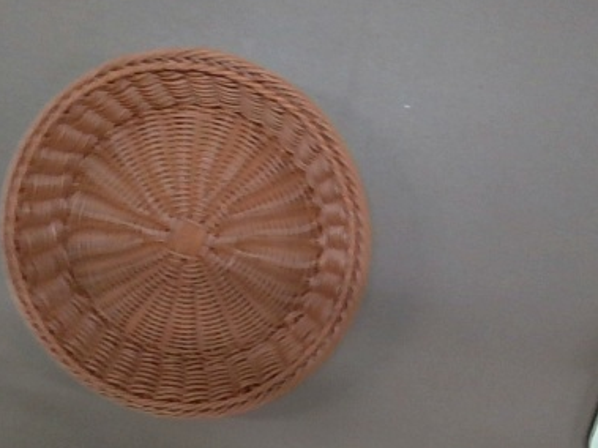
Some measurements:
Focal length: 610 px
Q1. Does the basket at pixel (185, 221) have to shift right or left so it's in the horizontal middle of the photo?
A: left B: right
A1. B

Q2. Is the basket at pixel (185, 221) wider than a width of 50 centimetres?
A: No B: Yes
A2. A

